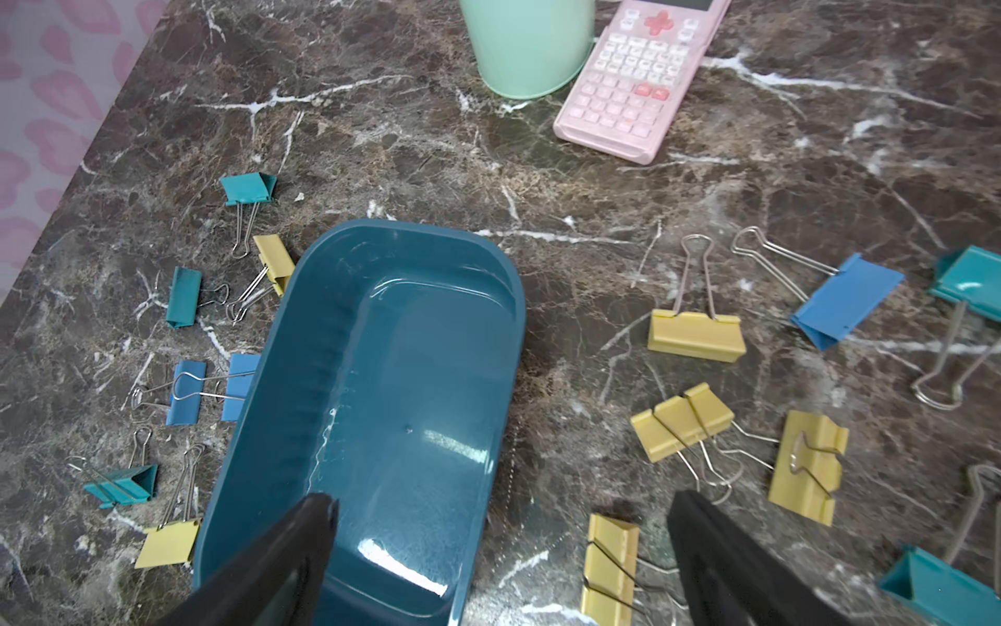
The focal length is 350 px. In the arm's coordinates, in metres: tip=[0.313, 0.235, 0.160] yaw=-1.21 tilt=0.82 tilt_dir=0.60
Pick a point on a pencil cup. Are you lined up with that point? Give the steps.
Pencil cup: pixel (525, 48)
Spot straight below the gripper: (552, 471)
Offset right in the image ≈ -0.004 m
Offset up in the image ≈ 0.284 m
Image right, in the arm's axes = (cos(yaw), sin(yaw)) = (cos(-1.21), sin(-1.21)) = (0.353, -0.936)
Image up, in the arm's axes = (-sin(yaw), cos(yaw)) = (0.936, 0.353)
Move = offset right * image right + offset up * image up = -0.004 * (0.353, -0.936) + 0.284 * (0.936, 0.353) = (0.264, 0.104) m
Target = tip + move = (0.313, 0.235) + (0.264, 0.104) = (0.577, 0.339) m
Length of the move = sqrt(0.264^2 + 0.104^2) = 0.284 m
Lined up (within 0.02 m)? 0.284 >= 0.02, so no
